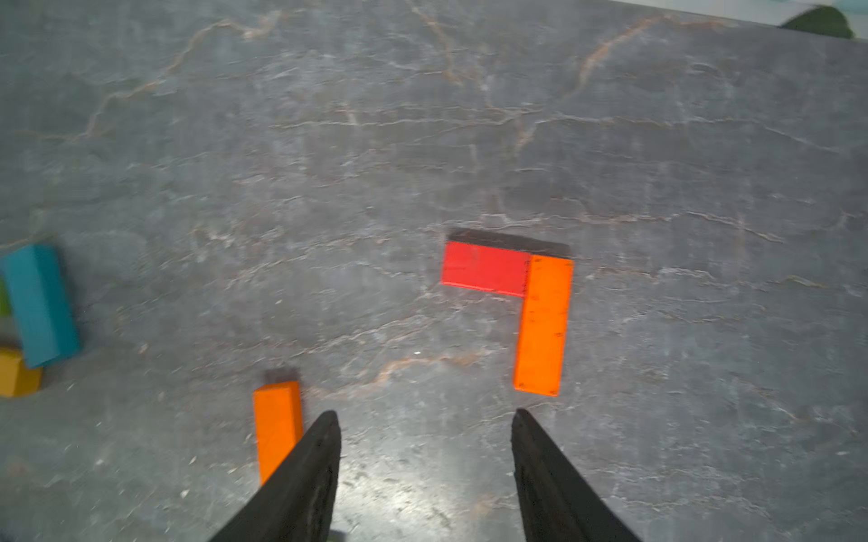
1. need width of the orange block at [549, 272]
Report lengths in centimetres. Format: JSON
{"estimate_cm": 3.2}
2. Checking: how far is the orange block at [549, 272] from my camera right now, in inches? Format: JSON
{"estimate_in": 8.7}
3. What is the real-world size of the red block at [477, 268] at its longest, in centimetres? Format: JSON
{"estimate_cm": 6.1}
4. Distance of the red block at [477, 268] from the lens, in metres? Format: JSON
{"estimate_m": 0.223}
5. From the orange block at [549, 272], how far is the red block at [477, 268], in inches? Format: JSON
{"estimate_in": 2.1}
